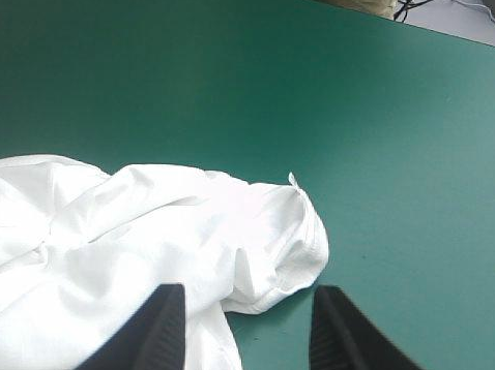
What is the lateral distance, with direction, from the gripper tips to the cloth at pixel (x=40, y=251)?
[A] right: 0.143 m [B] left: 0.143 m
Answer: B
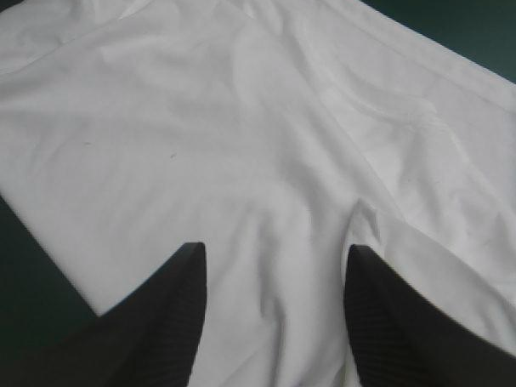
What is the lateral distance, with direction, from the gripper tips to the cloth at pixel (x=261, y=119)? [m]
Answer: Left: 0.010 m.
